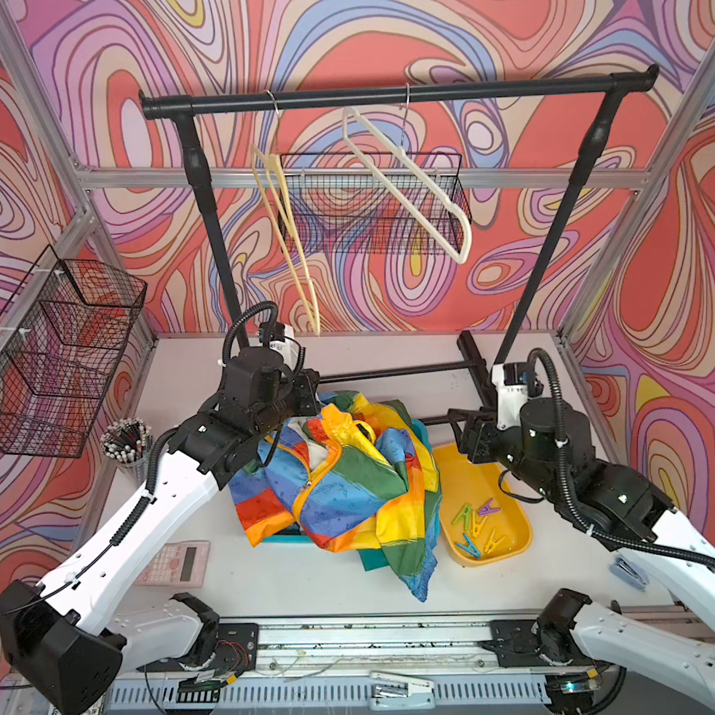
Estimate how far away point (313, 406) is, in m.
0.641
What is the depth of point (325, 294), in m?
1.171
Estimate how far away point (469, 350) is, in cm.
116.4
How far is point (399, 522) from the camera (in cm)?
72.1
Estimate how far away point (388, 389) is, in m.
1.102
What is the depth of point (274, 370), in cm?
54.0
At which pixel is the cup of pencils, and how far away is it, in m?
(116, 438), 0.823 m
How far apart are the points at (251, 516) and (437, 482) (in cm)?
33.8
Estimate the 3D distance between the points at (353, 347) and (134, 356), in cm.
60.3
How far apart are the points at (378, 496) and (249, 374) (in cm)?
27.2
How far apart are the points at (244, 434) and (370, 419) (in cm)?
36.3
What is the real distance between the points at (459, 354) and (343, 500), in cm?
65.5
